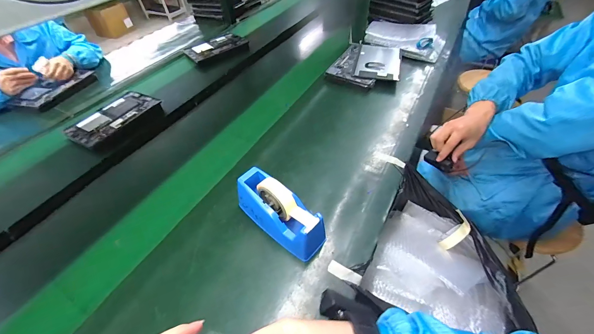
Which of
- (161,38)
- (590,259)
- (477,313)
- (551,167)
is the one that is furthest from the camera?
(161,38)

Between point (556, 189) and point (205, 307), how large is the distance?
857 millimetres

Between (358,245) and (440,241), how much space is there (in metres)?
0.327

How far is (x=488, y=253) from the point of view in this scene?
604mm

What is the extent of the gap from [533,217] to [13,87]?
167.1 centimetres

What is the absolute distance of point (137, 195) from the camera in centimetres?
81.4

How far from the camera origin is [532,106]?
0.586m

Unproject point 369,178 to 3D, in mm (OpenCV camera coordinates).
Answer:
(181, 28, 645)

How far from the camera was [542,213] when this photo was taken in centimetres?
69.5

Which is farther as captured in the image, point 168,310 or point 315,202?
point 315,202

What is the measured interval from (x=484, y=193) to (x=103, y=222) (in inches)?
42.80

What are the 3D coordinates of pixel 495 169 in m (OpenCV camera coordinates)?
(0.537, 0.006, 0.702)

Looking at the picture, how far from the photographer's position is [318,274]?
494 mm

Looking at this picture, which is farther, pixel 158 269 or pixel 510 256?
pixel 510 256

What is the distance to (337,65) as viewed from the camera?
0.942m

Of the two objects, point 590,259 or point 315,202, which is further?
point 590,259

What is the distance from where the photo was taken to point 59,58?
0.981 meters

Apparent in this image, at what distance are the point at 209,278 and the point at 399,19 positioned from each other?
4.226 feet

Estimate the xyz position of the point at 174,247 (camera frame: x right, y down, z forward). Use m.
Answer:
(-0.254, 0.166, 0.538)

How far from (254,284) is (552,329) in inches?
61.93

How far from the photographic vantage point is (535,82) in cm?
70.3

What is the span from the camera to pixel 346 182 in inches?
25.90

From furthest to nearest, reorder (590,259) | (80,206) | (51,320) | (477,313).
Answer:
(590,259), (80,206), (477,313), (51,320)
